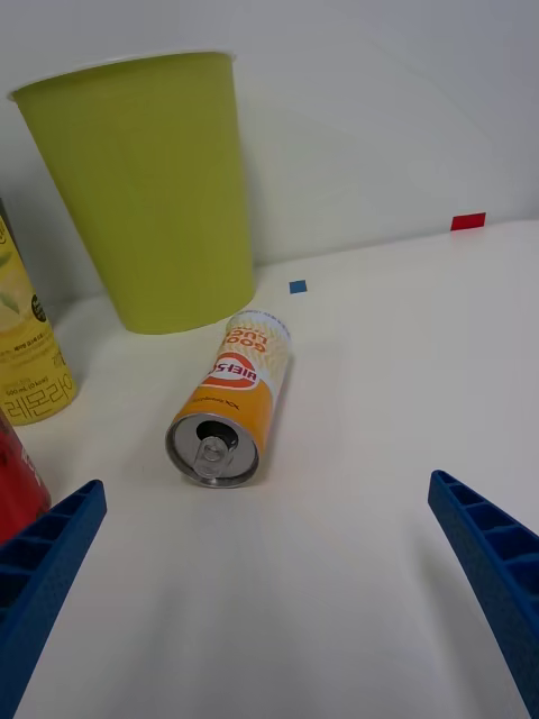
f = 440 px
### With the white-and-orange container at pixel (x=225, y=430) as the destination, does the light green bin at pixel (x=154, y=175) travel closer to the camera or farther from the camera?
(A) farther (B) closer
(B)

### The light green bin at pixel (x=154, y=175) stays where it is. Does the white-and-orange container at pixel (x=225, y=430) need to move up or down in the image to get there?
(A) down (B) up
(B)

### In the camera view, which way is the yellow bottle from the light green bin at pixel (x=154, y=175): left or right?
(A) left (B) right
(A)

### Horizontal direction for moving the yellow bottle to the white-and-orange container at pixel (x=225, y=430)? (left/right)
(A) left (B) right
(B)

### Is the white-and-orange container at pixel (x=225, y=430) over 100 mm wide?
(A) Yes (B) No
(B)

